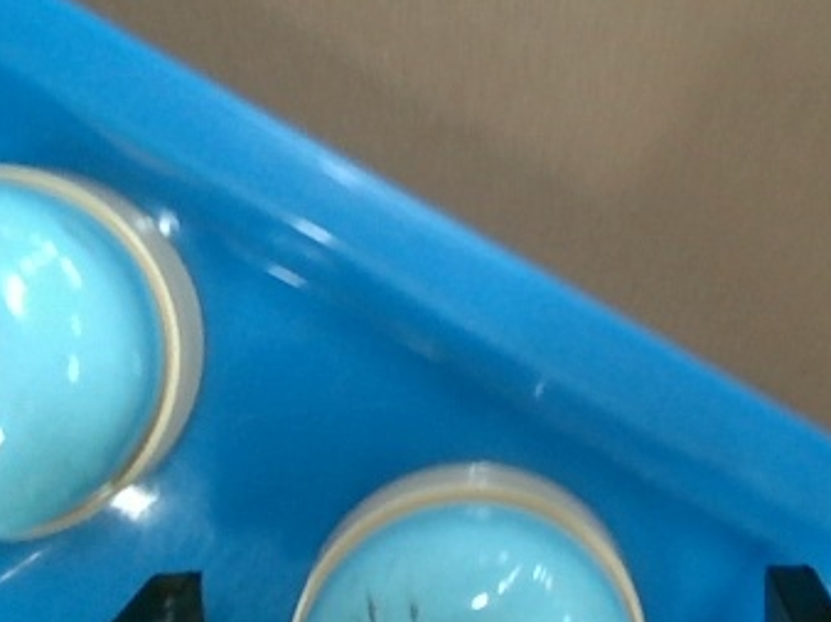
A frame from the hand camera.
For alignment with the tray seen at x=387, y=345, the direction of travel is left.
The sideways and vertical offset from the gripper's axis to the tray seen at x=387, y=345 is 1.9 centimeters left and 3.9 centimeters up.
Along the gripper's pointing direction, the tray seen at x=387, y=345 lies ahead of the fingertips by 1.7 centimeters.
